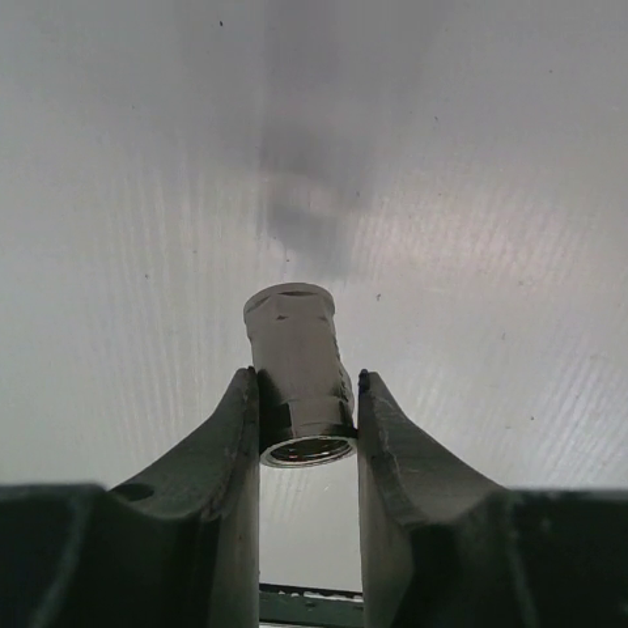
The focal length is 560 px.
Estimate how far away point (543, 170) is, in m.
0.16
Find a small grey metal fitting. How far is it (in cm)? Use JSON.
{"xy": [308, 432], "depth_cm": 12.6}
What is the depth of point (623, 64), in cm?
14.2
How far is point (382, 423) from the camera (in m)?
0.10
